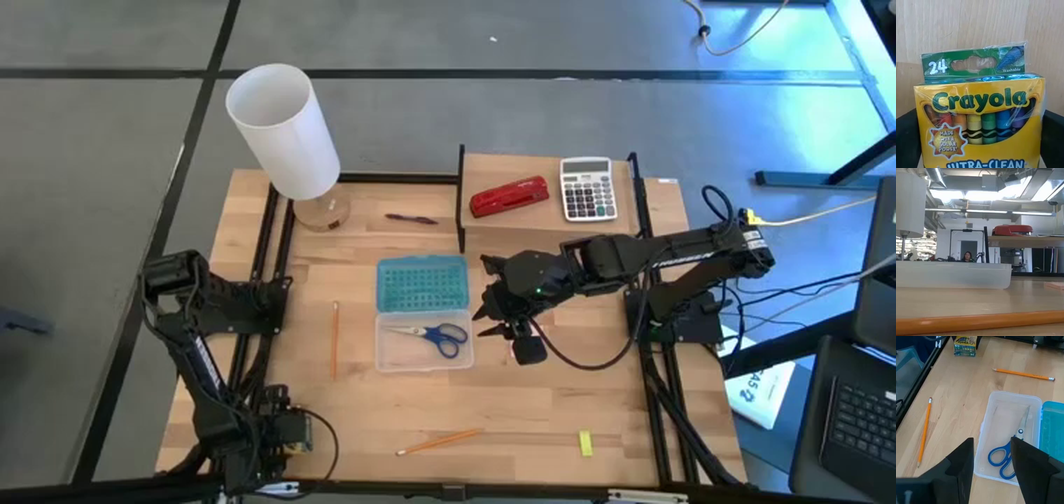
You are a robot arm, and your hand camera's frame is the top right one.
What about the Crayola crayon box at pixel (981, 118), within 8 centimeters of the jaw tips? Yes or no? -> Yes.
